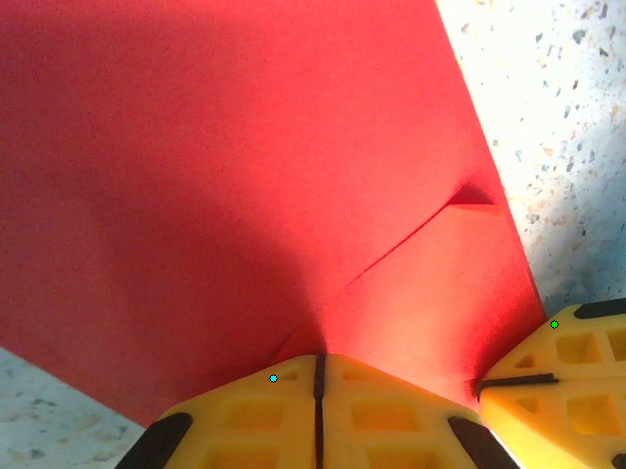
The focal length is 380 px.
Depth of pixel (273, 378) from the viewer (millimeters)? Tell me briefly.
Roughly 76 millimeters from the viewpoint.

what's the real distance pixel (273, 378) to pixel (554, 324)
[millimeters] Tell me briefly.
Just about 95 millimeters.

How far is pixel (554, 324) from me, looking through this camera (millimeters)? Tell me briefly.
Depth: 119 millimeters.

